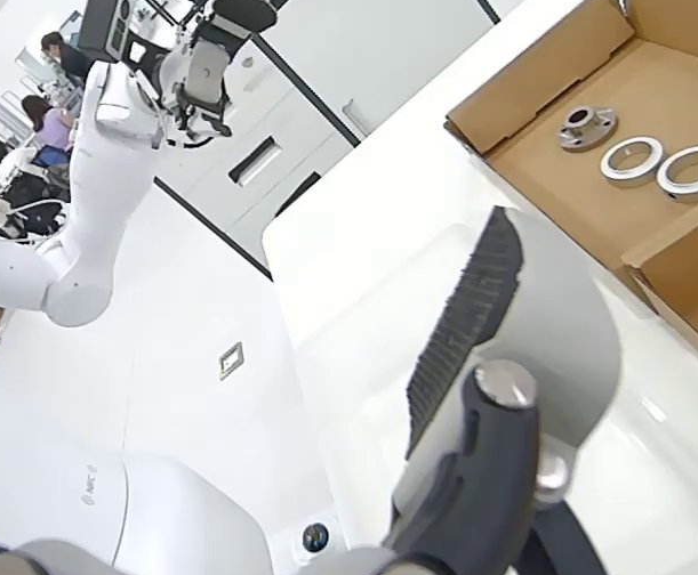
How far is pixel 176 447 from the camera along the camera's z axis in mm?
1997

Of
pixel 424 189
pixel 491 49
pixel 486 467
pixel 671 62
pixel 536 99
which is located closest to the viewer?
pixel 486 467

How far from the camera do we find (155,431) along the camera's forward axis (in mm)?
2163

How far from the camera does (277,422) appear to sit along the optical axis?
1.703 metres

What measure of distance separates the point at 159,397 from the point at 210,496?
192.3cm

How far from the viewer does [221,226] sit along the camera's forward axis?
1.159m

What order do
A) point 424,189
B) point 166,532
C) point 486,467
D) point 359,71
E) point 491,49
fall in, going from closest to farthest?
point 486,467
point 166,532
point 424,189
point 491,49
point 359,71

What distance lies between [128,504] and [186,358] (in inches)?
76.50

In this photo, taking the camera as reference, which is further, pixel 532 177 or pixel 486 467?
pixel 532 177

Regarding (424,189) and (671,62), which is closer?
(671,62)

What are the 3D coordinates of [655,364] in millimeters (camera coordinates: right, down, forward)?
(206, 53, 436)

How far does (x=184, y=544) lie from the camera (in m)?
0.470

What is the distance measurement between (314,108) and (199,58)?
0.633 meters

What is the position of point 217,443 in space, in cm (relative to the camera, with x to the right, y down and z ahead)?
(-46.6, 53.7, 185.5)

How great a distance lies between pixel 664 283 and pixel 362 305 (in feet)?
1.055

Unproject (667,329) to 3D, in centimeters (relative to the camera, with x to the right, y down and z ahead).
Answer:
(21.9, 2.9, 44.4)

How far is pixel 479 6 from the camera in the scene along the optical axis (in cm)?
109.0

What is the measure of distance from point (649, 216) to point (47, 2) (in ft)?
20.365

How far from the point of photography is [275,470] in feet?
5.223

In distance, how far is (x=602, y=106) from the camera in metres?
0.616

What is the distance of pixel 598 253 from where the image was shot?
509 millimetres

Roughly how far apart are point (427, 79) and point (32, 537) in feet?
3.411
